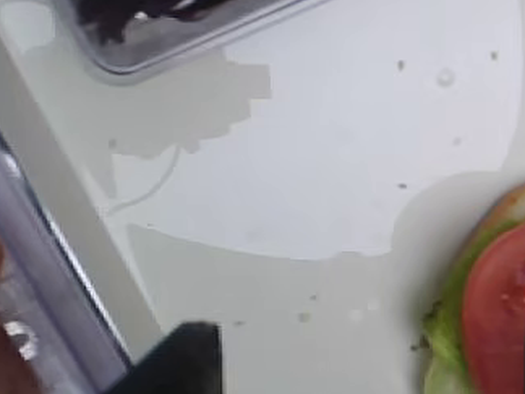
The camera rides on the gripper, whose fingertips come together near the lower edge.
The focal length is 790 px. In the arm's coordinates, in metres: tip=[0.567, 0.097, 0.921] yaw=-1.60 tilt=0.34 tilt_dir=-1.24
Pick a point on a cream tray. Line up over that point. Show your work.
Cream tray: at (336, 247)
Spot straight below the gripper: (229, 180)
Offset right in the picture ≈ 0.034 m
Offset up in the picture ≈ -0.026 m
Picture right, in the arm's axes = (cos(yaw), sin(yaw)) = (cos(-1.60), sin(-1.60)) = (-0.029, -1.000)
Picture up, in the arm's axes = (-sin(yaw), cos(yaw)) = (1.000, -0.029)
Move = offset right × picture right + offset up × picture up = 0.034 × (-0.029, -1.000) + (-0.026) × (1.000, -0.029) = (-0.027, -0.033) m
Target = tip + move = (0.567, 0.097) + (-0.027, -0.033) = (0.540, 0.064) m
Length of the move = √((-0.027)² + (-0.033)²) = 0.043 m
Lined up before the move (within 0.02 m)? 0.043 ≥ 0.02, so no
